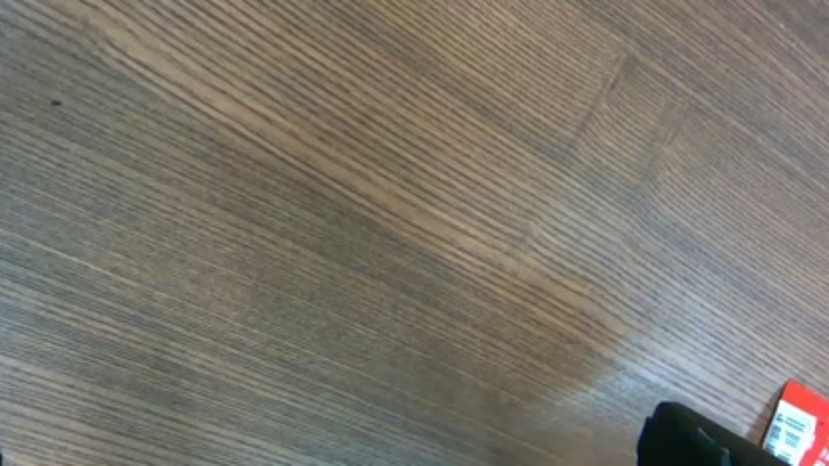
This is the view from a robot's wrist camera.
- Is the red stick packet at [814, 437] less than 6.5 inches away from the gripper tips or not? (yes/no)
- no
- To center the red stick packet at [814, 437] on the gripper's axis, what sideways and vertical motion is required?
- right by 9.1 inches and down by 6.1 inches
